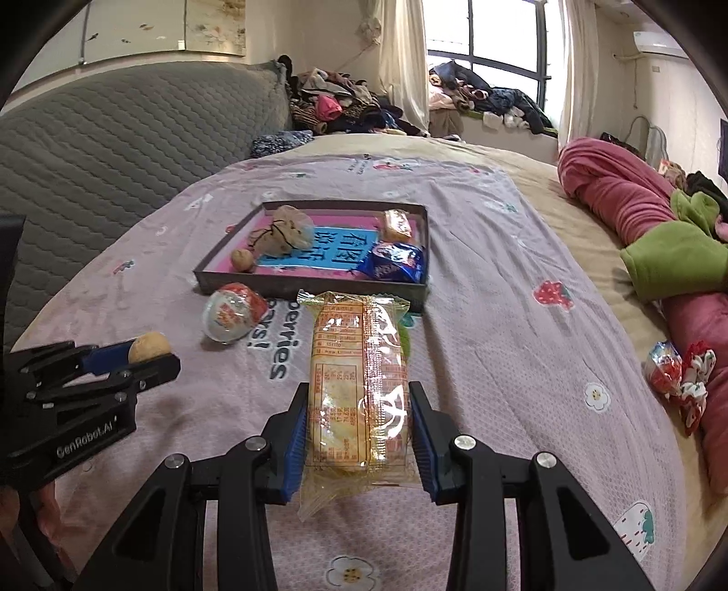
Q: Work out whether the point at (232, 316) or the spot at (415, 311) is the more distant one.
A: spot at (415, 311)
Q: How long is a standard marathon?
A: About 42.2 kilometres.
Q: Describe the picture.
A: A robot gripper holds a clear-wrapped package over a bed, with a tray of small items and another gripper nearby.
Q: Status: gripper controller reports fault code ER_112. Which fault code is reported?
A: The reported fault code is ER_112.
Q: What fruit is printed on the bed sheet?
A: The bed sheet has strawberries printed on it.
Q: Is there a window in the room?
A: Yes, there is a window at the back of the room.
